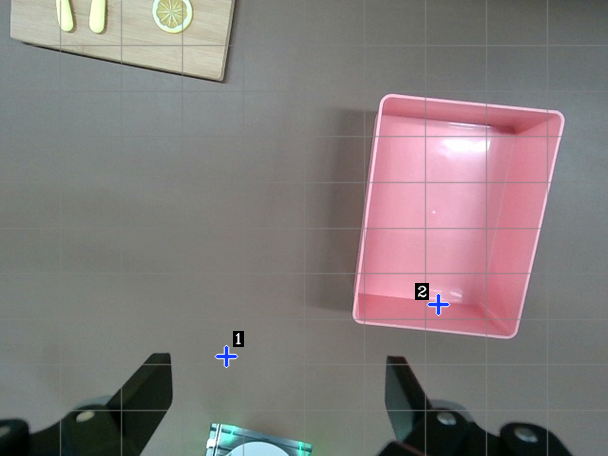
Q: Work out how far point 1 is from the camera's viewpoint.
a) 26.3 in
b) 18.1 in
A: a) 26.3 in
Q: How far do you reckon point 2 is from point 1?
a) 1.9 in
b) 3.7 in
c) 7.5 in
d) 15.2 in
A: d) 15.2 in
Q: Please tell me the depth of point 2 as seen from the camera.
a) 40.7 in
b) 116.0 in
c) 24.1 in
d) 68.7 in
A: c) 24.1 in
